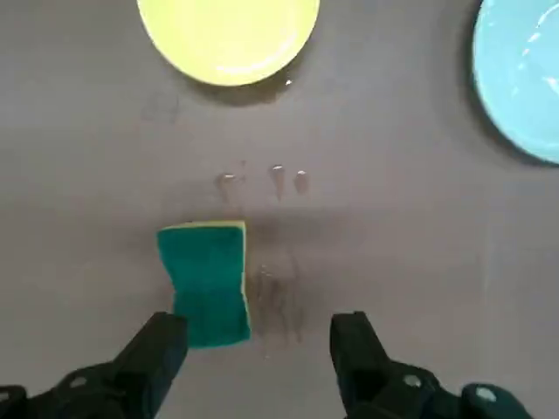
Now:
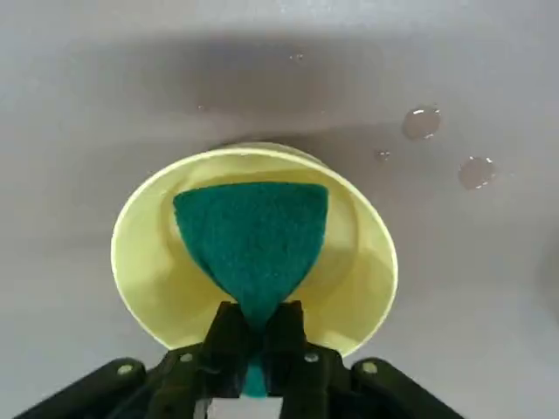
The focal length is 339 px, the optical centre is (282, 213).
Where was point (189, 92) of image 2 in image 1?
out of view
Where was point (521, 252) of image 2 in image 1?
[415, 36]
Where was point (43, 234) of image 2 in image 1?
[76, 33]
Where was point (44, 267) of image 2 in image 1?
[71, 64]
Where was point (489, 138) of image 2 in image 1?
out of view
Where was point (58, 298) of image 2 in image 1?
[76, 94]
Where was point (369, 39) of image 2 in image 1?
out of view
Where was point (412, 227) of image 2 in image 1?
[337, 17]
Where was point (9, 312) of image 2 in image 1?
[33, 111]
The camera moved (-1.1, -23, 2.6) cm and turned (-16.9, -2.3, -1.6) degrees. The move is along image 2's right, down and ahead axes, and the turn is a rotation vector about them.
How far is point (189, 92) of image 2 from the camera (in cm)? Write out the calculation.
Match in image 1: out of view, so can't triangulate
Depth by eye ≈ 15.3 cm
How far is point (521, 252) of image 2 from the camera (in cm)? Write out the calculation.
Match in image 1: (415, 36)
Lens distortion: small
Without the rotation = (415, 36) rotated by (16.9, 2.3, 1.6) degrees = (474, -120)
Disparity in y = -120 − 252 = -372 px
Pixels from centre = -120 − 213 = -333 px
Depth = (focal length × move down − pixels from centre × move ahead) ÷ disparity = (339 × (-23) − (-333) × 2.6) ÷ (-372) = (-7797 − (-865.8)) ÷ (-372) = -6931.2 ÷ (-372) = 18.6 cm
